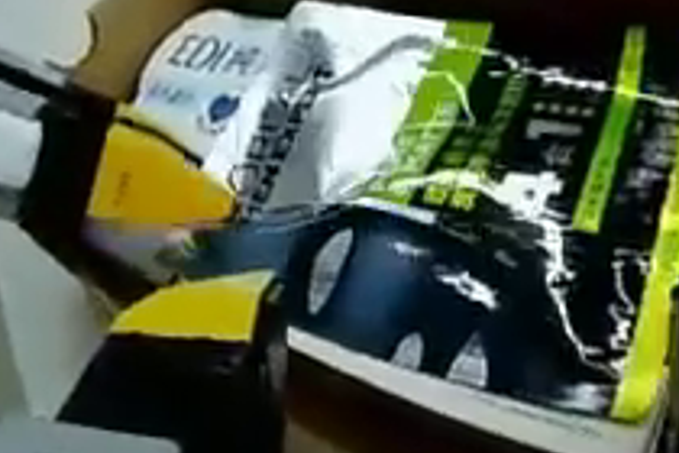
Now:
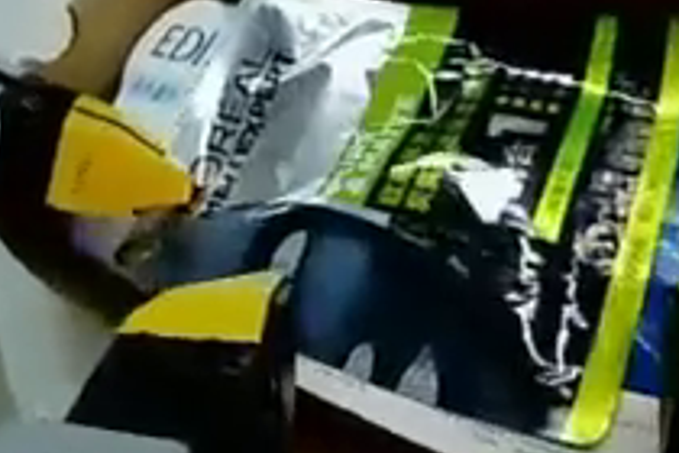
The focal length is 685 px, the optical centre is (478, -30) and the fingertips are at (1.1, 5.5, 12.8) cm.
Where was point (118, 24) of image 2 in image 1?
[136, 33]
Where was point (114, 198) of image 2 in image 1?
[156, 208]
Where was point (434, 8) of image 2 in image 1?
[467, 23]
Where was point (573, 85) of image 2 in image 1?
[606, 91]
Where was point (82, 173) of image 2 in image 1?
[123, 184]
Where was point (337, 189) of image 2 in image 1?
[381, 190]
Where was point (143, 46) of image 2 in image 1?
[161, 54]
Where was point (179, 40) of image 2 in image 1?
[195, 49]
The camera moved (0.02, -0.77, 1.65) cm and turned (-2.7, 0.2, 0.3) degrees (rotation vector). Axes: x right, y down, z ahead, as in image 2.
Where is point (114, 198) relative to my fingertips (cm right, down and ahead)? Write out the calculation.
Match in image 1: (156, 208)
Lens distortion: too large to triangulate
Depth by eye ≈ 17.2 cm
Right of the camera ≈ -10.6 cm
Down from the camera ≈ 6.7 cm
Offset = (right, down, depth) - fingertips = (-10.6, 6.7, 17.2) - (1.1, 5.5, 12.8) = (-11.7, 1.2, 4.4) cm
Would closing now pinch that exact spot? no
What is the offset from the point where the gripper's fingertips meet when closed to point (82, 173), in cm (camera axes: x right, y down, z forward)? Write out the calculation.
Match in image 1: (123, 184)
Lens distortion: too large to triangulate
Depth by eye ≈ 16.5 cm
Right of the camera ≈ -11.2 cm
Down from the camera ≈ 5.8 cm
Offset = (right, down, depth) - fingertips = (-11.2, 5.8, 16.5) - (1.1, 5.5, 12.8) = (-12.3, 0.3, 3.7) cm
Would closing now pinch that exact spot? no
